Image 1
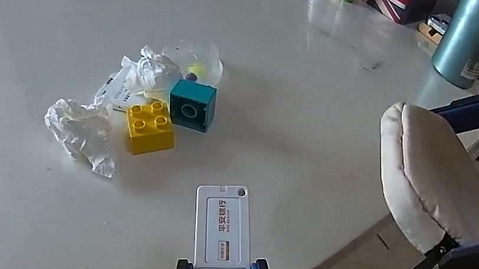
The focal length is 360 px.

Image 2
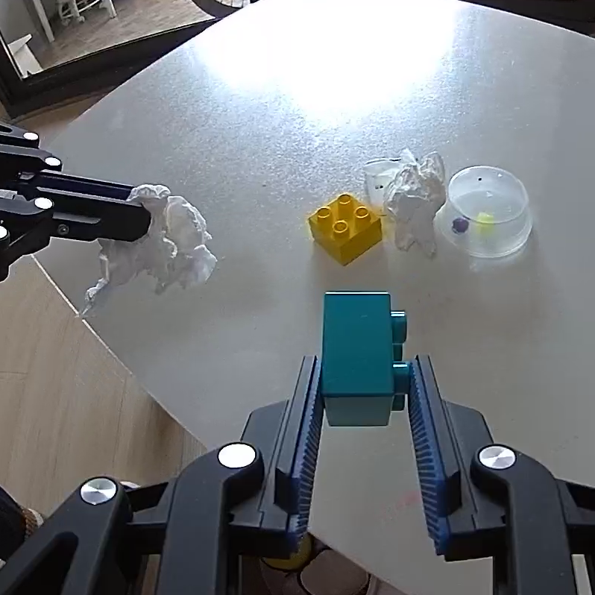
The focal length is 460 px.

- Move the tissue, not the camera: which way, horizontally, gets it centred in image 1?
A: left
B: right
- B
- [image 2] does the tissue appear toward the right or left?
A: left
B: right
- B
